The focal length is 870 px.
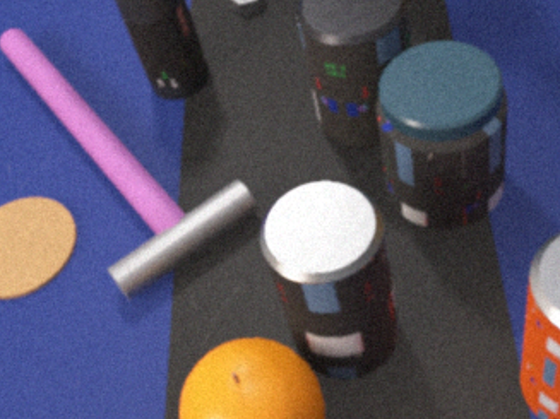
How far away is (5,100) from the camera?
0.751 m

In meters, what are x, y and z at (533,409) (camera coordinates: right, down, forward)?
(0.144, 0.114, 0.500)

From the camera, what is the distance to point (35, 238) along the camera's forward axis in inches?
25.45

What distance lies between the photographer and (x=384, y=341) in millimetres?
517

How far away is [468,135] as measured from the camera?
52.0cm

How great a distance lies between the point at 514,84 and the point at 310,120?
154 millimetres

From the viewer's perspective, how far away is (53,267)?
0.627 m

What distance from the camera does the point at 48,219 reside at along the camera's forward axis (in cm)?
65.5

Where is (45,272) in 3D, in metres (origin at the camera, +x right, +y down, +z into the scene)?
(-0.170, 0.046, 0.625)

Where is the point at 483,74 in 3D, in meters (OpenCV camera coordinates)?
(0.122, -0.081, 0.526)

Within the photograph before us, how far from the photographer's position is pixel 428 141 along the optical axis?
52.0 cm

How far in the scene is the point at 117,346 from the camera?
0.583 meters

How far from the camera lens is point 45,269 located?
62.7cm
